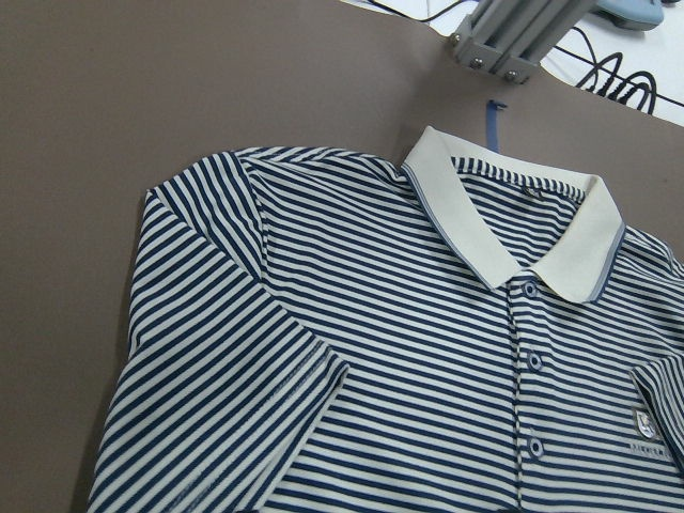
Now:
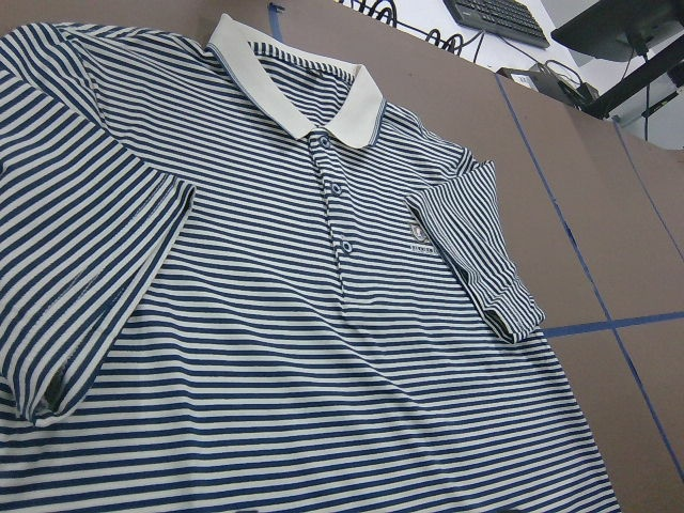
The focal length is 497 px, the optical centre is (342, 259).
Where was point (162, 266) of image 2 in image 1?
[292, 465]
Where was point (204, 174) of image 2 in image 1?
[367, 335]
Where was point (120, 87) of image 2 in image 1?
[293, 222]
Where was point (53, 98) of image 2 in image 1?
[216, 246]
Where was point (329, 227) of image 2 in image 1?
[516, 415]
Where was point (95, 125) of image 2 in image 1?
[253, 278]
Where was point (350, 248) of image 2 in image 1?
[540, 450]
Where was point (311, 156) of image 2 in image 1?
[508, 309]
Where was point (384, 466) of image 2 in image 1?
out of view
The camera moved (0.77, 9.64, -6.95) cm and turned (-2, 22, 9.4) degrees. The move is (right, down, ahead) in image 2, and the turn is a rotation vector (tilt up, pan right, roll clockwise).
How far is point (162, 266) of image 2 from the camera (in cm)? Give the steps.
Match in image 1: (292, 465)
Lens distortion: small
With the camera's turn undone = (292, 465) rotated by (2, -22, -9.4) degrees = (123, 488)
Disparity in y = 488 − 266 = 222 px
Pixels from centre = 488 − 259 = 229 px
Depth = (focal length × move down − pixels from centre × move ahead) / disparity = (497 × 9.64 − 229 × (-6.95)) / 222 = (4791.08 − (-1591.55)) / 222 = 6382.63 / 222 = 28.8 cm
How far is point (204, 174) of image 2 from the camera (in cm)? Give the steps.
Match in image 1: (367, 335)
Lens distortion: small
With the camera's turn undone = (367, 335) rotated by (2, -22, -9.4) degrees = (183, 332)
Disparity in y = 332 − 174 = 158 px
Pixels from centre = 332 − 259 = 73 px
Depth = (focal length × move down − pixels from centre × move ahead) / disparity = (497 × 9.64 − 73 × (-6.95)) / 158 = (4791.08 − (-507.35)) / 158 = 5298.43 / 158 = 33.5 cm
